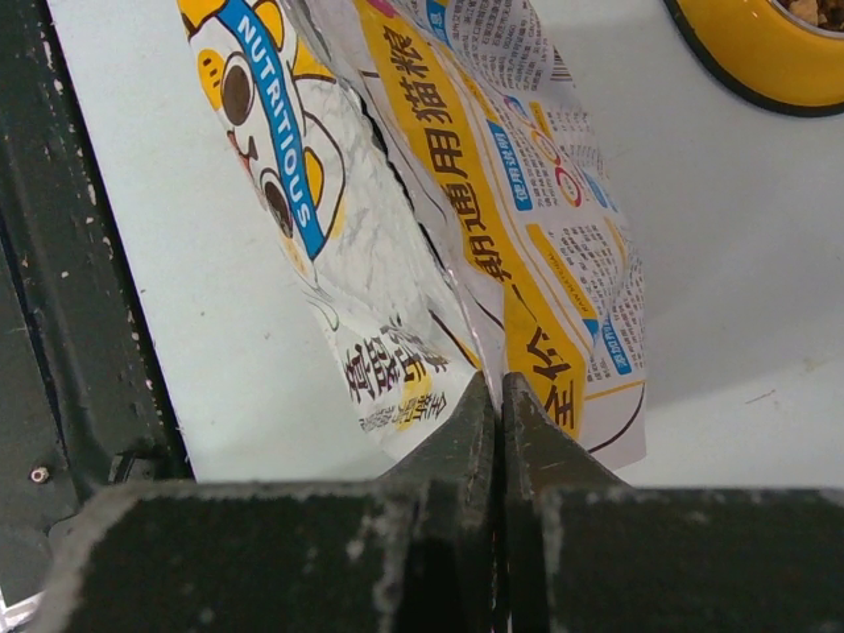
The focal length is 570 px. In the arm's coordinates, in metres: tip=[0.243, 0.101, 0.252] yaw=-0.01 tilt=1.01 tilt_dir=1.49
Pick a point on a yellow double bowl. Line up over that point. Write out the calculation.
Yellow double bowl: at (810, 71)
Going straight down, the gripper lands at: (464, 385)
Gap right in the image ≈ 0.251 m
Gap up in the image ≈ 0.226 m
Image right, in the arm's axes = (cos(yaw), sin(yaw)) = (cos(-0.01), sin(-0.01)) = (1.000, -0.010)
Image up, in the arm's axes = (-sin(yaw), cos(yaw)) = (0.010, 1.000)
Move = gap right × image right + gap up × image up = 0.251 × (1.000, -0.010) + 0.226 × (0.010, 1.000) = (0.253, 0.223) m
Goal = tip + move = (0.243, 0.101) + (0.253, 0.223) = (0.496, 0.324) m
Length of the move = √(0.253² + 0.223²) = 0.337 m
Lined up already (within 0.02 m)? 0.337 ≥ 0.02, so no
